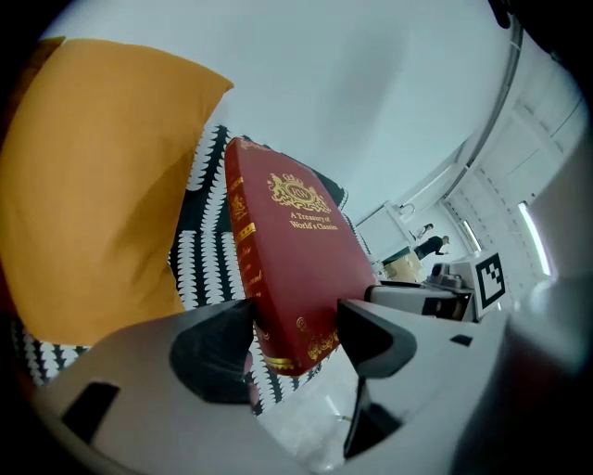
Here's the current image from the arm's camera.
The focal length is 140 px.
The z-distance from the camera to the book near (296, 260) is 101 millimeters.
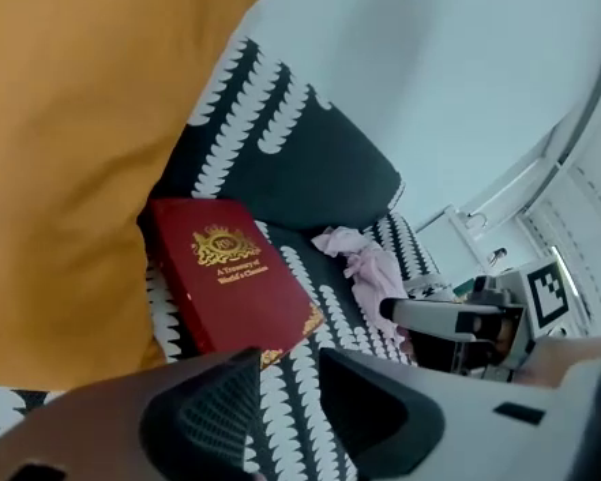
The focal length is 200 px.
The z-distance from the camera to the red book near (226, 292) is 227 millimeters.
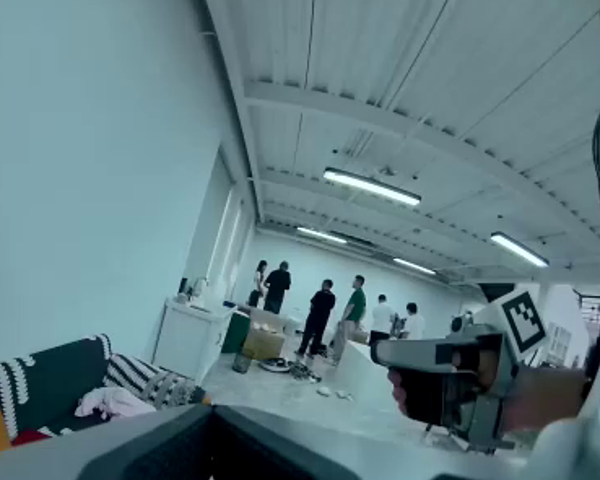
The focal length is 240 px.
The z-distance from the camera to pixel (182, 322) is 1703 millimeters.
